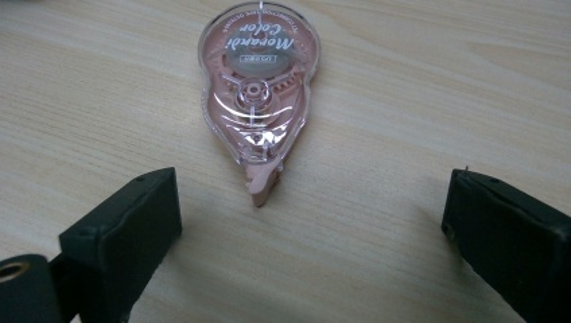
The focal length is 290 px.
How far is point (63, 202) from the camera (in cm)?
10.6
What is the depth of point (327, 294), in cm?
9.3
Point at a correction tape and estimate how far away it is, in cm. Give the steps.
Position in the image: (259, 47)
Edges: (203, 92), (307, 112)
Size in pixels = √((307 − 203)² + (112 − 92)²) = 106 px
Real size ≈ 4.1 cm
Distance from the camera = focal length × real size / size in pixels = 290 × 4.1 / 106 = 11.2 cm
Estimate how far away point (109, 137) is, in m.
0.119
